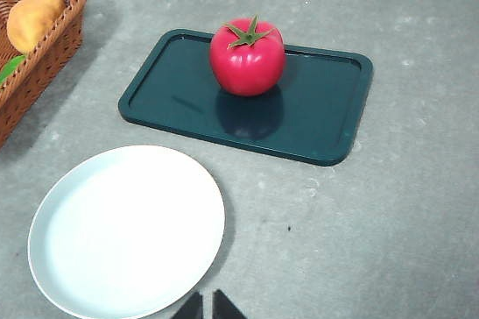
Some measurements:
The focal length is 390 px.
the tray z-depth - 42.3cm.
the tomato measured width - 7.8cm.
